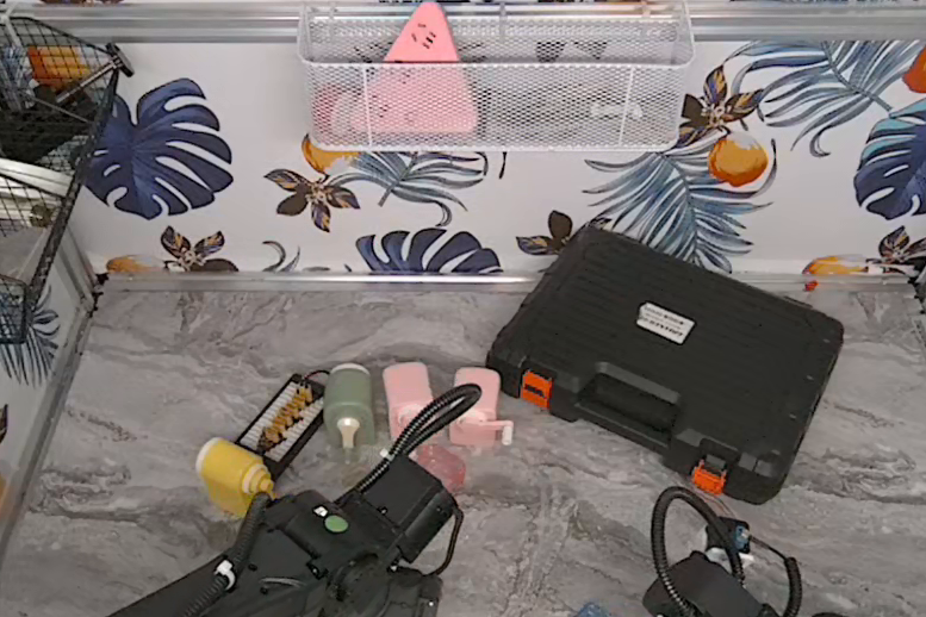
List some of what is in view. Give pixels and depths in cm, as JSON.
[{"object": "green pencil sharpener", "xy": [352, 421], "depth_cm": 101.9}, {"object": "black yellow small box", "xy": [287, 422], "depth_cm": 107.3}, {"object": "black plastic tool case", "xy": [751, 376], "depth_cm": 104.9}]
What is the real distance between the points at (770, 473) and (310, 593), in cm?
59.7
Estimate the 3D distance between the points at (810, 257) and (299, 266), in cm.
73.7
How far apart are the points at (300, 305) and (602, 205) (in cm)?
43.1
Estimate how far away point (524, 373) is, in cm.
105.7
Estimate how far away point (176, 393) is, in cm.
112.0
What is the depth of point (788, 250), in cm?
126.1
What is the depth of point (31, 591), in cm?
95.7
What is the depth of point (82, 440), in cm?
108.2
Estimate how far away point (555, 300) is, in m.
1.127
